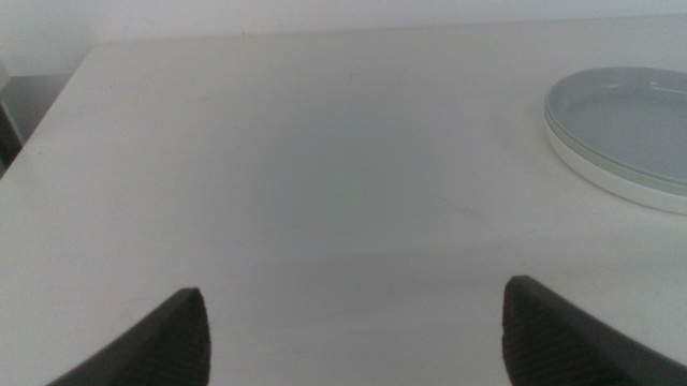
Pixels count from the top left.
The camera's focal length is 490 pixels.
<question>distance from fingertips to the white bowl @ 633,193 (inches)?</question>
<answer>12.0 inches</answer>
